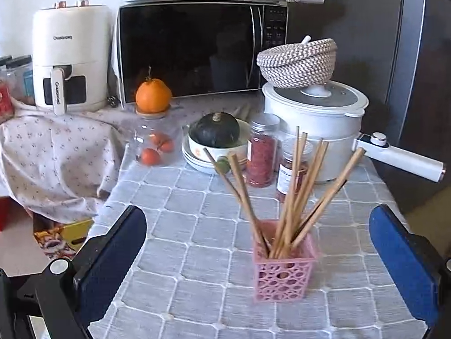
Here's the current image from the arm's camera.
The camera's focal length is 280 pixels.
Input: Suppose a toy car drives from the white electric pot near x=330, y=113 straight to the photo's left side. Does it have to cross the middle of the photo?
Output: yes
Input: Would a gripper starting at the right edge of the image have less or more risk of hitting the white electric pot near x=330, y=113 than one at the left edge?
Output: more
